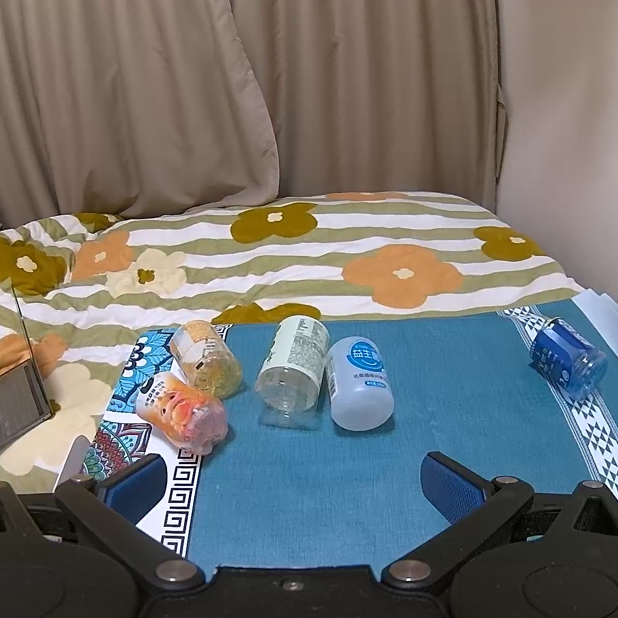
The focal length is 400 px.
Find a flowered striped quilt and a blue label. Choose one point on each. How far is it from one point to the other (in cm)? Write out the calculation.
Flowered striped quilt: at (93, 280), depth ≈ 106.3 cm
Blue label: at (361, 356), depth ≈ 37.2 cm
Offset in the image plane ≈ 71.1 cm
Depth offset = 106.3 − 37.2 = 69.1 cm
Straight-line distance = √(offset in the image plane² + depth offset²) = √(71.1² + 69.1²) = 99.1 cm
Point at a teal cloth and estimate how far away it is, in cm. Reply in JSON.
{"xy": [329, 495], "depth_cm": 33.6}
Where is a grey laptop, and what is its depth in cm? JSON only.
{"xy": [8, 407], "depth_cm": 69.6}
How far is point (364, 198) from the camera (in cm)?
126.4
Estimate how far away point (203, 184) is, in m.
1.36
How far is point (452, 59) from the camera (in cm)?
105.8
